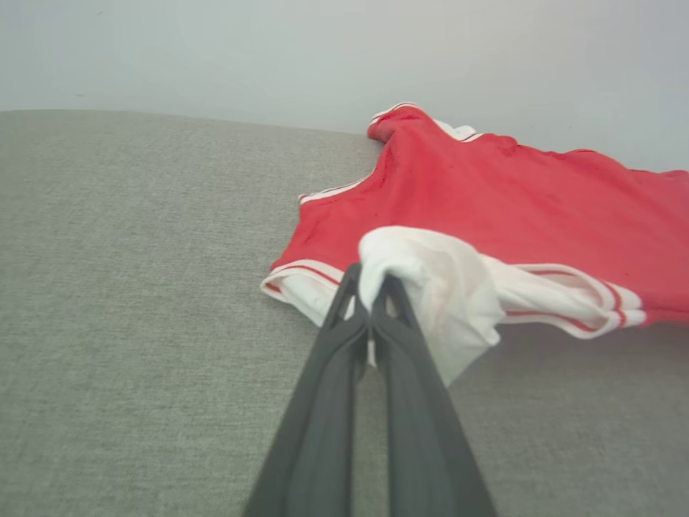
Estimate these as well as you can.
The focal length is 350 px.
- distance from camera to the surface at (x=583, y=49)?
- approx. 45.1 cm
- Which is closest to the camera between the surface at (x=308, y=215) and the surface at (x=537, y=444)?
- the surface at (x=537, y=444)
- How far is the surface at (x=537, y=444) to the surface at (x=303, y=205)?
- approx. 20.4 cm
- The surface at (x=112, y=399) and the surface at (x=303, y=205): which is further from the camera?
- the surface at (x=303, y=205)
- What's the camera's distance to the surface at (x=639, y=61)?
- approx. 45.7 cm
- how far the surface at (x=112, y=399) from the surface at (x=639, y=61)
- approx. 71.0 cm
